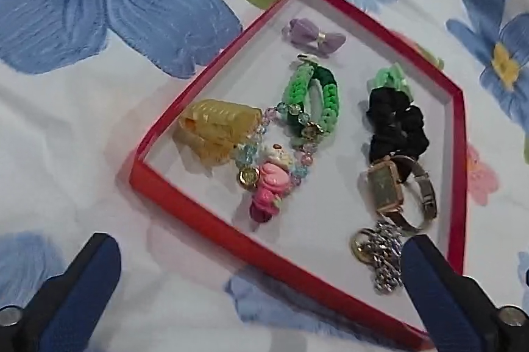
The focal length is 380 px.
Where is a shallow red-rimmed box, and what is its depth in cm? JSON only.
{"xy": [457, 173], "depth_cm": 29.4}
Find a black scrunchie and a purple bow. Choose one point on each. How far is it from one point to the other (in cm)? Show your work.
Black scrunchie: at (395, 118), depth ≈ 30.7 cm
Purple bow: at (314, 36), depth ≈ 31.9 cm
Difference across the image ≈ 9.9 cm
Depth difference = 31.9 − 30.7 = 1.2 cm
Distance = √(difference across the image² + depth difference²) = √(9.9² + 1.2²) = 10.0 cm
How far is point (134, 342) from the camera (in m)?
0.104
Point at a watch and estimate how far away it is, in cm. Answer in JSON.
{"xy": [390, 192], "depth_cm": 24.5}
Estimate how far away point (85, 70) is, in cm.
20.1
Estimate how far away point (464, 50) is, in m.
0.470
